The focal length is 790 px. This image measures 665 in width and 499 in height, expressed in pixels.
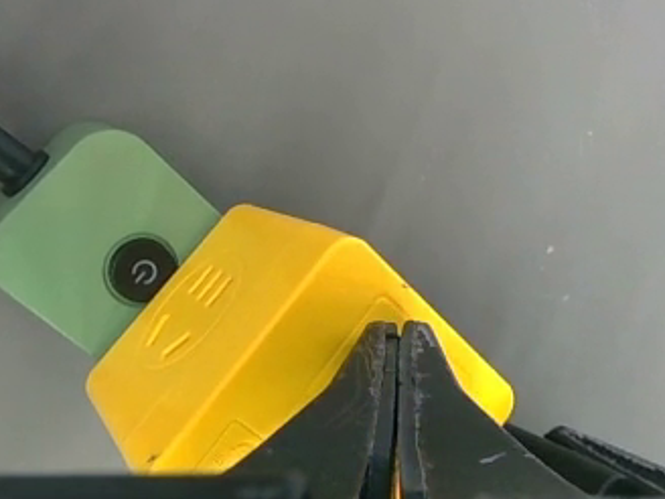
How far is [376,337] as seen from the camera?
13.6 cm

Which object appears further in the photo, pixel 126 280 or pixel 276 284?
pixel 126 280

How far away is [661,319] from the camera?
1.030 ft

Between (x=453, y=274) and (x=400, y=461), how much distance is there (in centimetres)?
18.1

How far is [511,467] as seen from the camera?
8.2 centimetres

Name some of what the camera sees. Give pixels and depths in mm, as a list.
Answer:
- yellow cube (240,341): 148 mm

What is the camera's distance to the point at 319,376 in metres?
0.152

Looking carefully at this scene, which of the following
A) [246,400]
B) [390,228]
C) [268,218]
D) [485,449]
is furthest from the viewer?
[390,228]

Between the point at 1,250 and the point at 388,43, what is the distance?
0.123 meters

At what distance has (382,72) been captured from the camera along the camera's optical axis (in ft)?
0.779

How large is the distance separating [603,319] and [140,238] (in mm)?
188

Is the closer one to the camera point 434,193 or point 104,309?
point 104,309

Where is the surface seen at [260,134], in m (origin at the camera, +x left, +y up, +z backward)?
(0.020, 0.032, -0.225)

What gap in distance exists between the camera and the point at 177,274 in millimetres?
188

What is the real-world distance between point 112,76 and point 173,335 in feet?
0.247

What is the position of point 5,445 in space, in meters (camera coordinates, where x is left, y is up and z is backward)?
(0.085, -0.051, -0.212)

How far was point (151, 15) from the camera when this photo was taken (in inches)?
8.10

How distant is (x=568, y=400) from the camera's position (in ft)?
0.983
